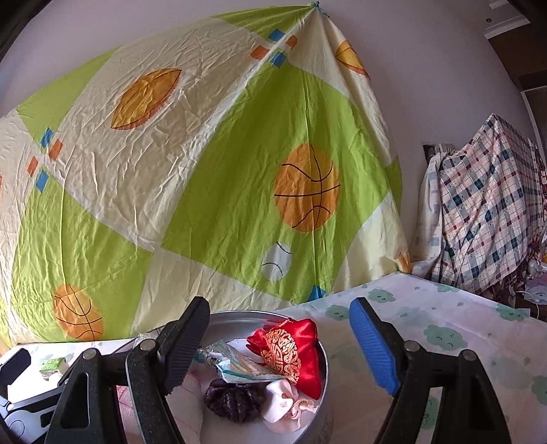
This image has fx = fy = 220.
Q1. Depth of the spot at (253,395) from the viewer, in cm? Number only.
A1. 16.3

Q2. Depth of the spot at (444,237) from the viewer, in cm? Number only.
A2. 43.4

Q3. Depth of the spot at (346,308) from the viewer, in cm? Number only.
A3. 35.8

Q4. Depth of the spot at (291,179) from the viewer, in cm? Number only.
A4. 40.6

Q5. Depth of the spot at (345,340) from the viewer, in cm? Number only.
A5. 26.8

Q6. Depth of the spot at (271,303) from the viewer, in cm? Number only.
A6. 41.2

